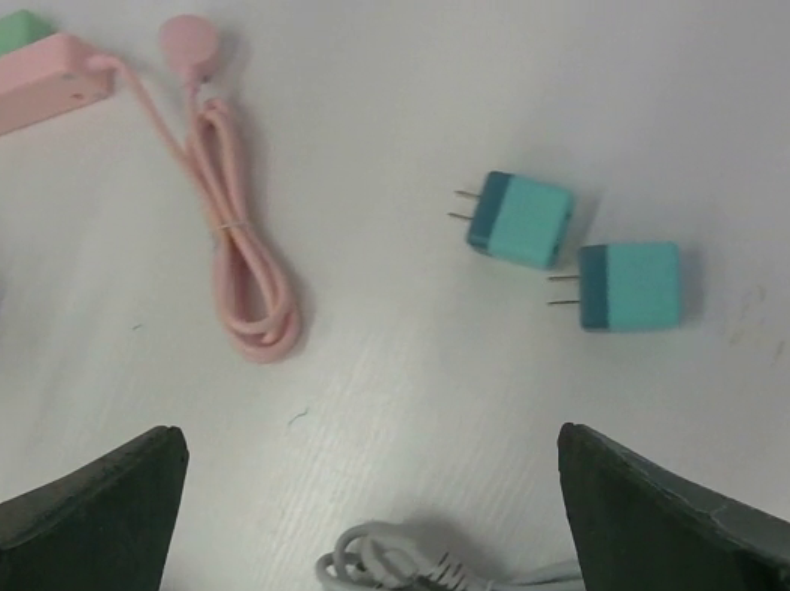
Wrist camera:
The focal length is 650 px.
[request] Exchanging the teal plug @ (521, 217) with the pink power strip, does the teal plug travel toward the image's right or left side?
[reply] Left
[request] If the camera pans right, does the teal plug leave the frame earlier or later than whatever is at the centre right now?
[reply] Later
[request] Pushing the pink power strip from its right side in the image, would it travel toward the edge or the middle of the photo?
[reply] The edge
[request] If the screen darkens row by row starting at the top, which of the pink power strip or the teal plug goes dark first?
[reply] The pink power strip
